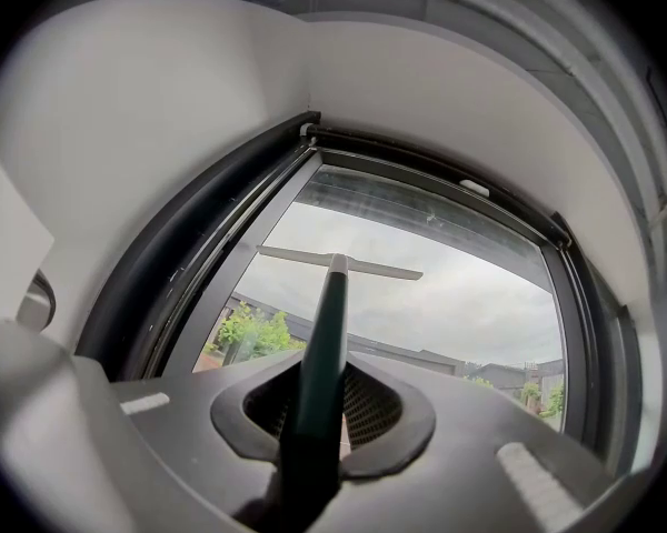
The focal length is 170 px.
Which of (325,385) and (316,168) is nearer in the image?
(325,385)

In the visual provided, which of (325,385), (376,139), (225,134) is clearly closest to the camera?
(325,385)

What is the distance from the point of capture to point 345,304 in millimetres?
114

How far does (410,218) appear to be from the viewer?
35.9 cm

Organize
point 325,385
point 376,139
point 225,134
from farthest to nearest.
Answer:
point 376,139 > point 225,134 > point 325,385

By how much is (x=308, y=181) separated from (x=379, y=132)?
0.257m

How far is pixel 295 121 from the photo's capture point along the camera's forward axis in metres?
0.309

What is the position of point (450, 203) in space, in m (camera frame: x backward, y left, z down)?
(-0.390, -0.320, -0.171)

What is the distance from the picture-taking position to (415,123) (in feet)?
1.125

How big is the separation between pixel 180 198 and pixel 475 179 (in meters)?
0.530

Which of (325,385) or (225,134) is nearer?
(325,385)

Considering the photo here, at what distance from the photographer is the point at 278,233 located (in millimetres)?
302

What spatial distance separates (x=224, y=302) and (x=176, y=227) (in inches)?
4.50

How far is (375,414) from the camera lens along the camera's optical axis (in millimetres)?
63

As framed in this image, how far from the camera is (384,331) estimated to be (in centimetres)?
25.1

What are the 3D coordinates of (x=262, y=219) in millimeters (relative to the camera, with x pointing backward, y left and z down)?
(-242, 109, -73)

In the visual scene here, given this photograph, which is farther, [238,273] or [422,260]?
[422,260]

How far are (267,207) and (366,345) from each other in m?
0.263

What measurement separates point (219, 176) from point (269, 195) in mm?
80

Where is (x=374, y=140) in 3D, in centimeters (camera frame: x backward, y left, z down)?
(-30.5, -8.8, -27.0)

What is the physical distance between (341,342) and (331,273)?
60mm

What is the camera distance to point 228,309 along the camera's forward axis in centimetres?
21.9

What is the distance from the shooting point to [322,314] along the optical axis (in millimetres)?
107
